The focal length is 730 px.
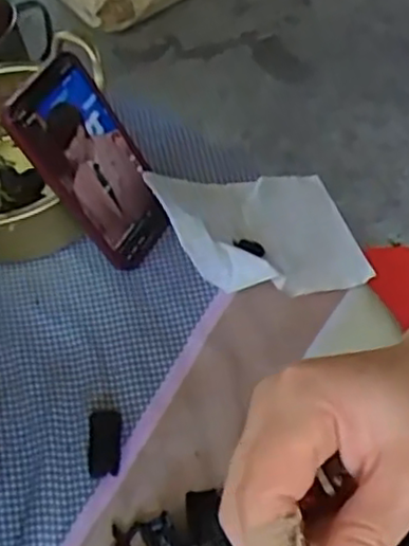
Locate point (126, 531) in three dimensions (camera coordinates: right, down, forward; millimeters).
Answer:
(-51, 169, 474)

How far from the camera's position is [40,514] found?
49.2 cm

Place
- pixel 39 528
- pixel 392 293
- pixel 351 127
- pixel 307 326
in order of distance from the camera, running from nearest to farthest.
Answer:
pixel 39 528, pixel 307 326, pixel 392 293, pixel 351 127

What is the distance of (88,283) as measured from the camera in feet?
1.978

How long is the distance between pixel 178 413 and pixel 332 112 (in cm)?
144.0

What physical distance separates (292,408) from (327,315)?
327 millimetres

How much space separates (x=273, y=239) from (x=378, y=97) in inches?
53.13

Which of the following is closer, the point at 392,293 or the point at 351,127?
the point at 392,293

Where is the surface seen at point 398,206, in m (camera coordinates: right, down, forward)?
(0.434, -0.147, 1.609)

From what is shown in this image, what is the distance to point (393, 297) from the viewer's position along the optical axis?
115.1 centimetres

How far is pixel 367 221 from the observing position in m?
1.598

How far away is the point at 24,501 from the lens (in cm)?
49.8

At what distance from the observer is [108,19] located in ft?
6.877

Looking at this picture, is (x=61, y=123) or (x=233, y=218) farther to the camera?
(x=233, y=218)

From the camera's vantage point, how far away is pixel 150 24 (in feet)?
6.909

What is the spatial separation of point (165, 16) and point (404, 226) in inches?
38.90

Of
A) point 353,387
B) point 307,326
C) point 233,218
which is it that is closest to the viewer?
point 353,387

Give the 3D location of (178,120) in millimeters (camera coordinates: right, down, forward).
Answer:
(-64, -379, 1843)

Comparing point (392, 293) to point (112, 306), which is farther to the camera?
point (392, 293)

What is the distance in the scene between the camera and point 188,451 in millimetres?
500

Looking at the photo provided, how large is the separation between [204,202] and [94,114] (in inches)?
4.32

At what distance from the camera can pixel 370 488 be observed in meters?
0.222

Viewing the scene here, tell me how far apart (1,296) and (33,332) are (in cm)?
4.6
